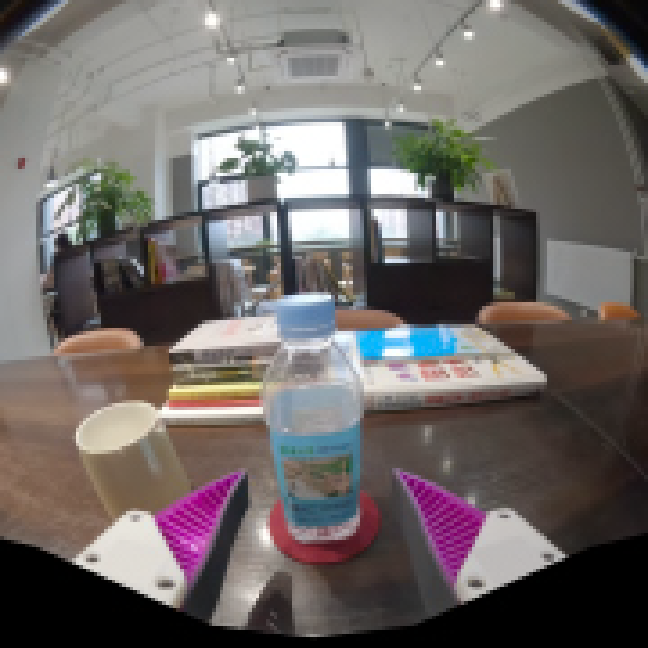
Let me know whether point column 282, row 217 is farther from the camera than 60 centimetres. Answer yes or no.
Yes

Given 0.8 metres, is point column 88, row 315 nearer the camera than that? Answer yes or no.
No

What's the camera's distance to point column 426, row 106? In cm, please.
465.5 centimetres

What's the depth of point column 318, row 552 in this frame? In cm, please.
17.8 centimetres

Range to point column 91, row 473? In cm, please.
16.8 centimetres

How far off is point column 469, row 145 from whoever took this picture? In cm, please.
144.2 centimetres

